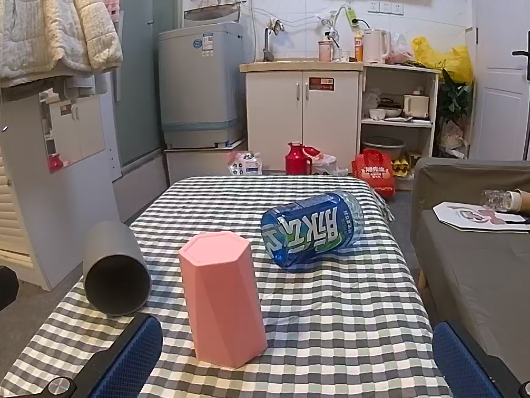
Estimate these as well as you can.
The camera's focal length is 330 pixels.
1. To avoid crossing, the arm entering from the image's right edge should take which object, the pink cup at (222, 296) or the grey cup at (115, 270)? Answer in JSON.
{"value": "the pink cup"}
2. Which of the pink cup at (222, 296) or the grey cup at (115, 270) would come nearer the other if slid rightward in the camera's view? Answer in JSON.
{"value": "the grey cup"}
